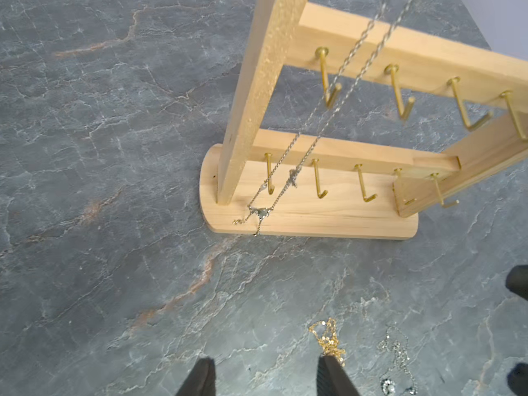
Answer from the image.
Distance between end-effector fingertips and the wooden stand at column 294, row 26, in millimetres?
124
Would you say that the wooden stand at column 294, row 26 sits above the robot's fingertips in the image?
yes
